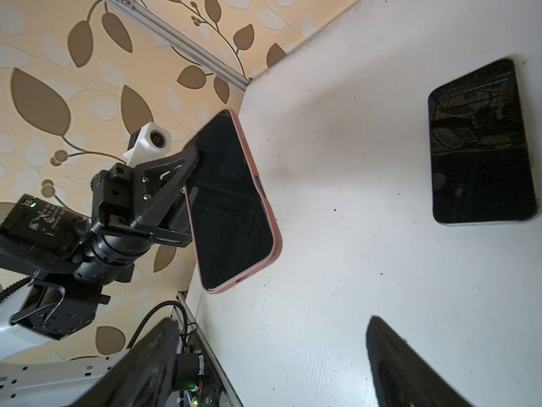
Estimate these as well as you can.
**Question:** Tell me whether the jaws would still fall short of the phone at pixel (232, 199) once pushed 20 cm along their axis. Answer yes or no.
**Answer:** no

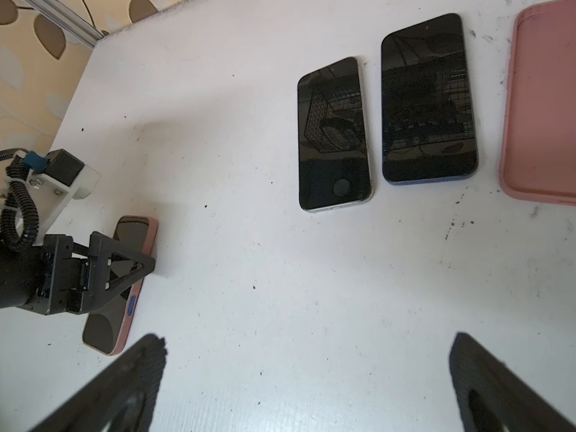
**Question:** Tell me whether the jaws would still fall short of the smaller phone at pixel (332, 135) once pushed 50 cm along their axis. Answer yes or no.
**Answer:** no

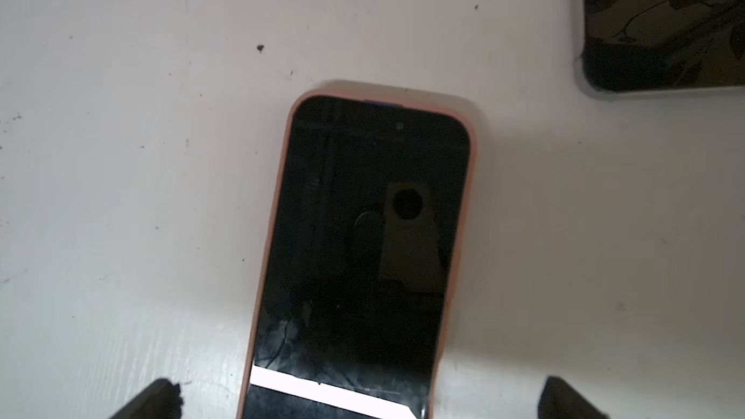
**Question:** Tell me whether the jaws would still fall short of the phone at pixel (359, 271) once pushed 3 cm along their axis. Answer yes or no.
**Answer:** yes

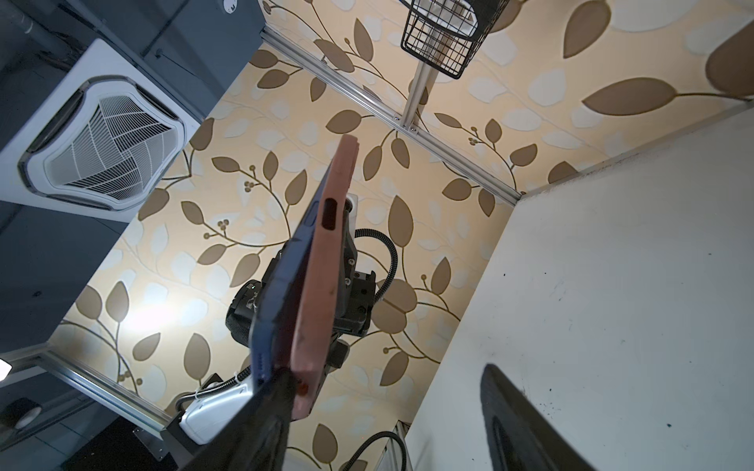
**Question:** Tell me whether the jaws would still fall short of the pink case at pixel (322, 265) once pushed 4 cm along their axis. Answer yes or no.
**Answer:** no

